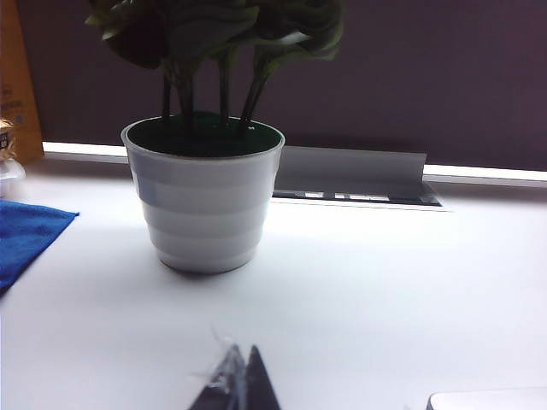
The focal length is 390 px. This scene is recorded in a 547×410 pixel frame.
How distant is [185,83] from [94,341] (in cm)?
22.9

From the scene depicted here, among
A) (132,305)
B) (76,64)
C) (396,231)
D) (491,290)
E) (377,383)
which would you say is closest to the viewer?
(377,383)

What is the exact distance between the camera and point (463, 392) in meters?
0.277

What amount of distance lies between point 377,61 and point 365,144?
0.138 metres

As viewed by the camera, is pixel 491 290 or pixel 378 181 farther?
pixel 378 181

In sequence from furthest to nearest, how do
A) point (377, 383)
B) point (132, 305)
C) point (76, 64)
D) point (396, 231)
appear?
point (76, 64) → point (396, 231) → point (132, 305) → point (377, 383)

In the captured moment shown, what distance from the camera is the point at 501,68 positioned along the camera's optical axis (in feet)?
2.088

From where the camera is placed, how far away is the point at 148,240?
45.4cm

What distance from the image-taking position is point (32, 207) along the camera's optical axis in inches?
18.44

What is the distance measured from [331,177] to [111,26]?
0.433m

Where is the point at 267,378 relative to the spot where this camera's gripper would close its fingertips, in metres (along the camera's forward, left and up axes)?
(0.197, 0.001, -0.092)

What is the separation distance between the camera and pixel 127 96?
25.19 inches

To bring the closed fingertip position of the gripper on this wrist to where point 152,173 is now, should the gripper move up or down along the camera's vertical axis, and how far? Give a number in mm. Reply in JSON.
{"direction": "up", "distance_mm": 66}

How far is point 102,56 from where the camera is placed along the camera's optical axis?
611 mm

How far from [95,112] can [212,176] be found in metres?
0.422

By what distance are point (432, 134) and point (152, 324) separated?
55.8 cm

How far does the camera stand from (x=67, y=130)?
65.9 cm

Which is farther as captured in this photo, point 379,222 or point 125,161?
point 125,161

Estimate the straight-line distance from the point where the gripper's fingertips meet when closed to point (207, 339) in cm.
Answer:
24.5

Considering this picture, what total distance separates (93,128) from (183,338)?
1.567 ft

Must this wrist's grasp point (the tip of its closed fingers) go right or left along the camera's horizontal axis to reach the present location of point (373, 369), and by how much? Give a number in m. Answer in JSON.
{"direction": "right", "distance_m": 0.082}

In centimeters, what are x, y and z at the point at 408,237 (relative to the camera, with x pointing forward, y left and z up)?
(50.1, -16.5, -4.1)

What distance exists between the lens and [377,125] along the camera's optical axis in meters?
0.667

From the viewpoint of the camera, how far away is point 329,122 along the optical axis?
660 millimetres

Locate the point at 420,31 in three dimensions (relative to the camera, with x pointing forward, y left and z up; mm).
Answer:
(604, -217, 271)

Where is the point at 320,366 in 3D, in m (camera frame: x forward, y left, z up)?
(0.306, -0.031, -0.126)

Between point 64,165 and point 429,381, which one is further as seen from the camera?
point 64,165
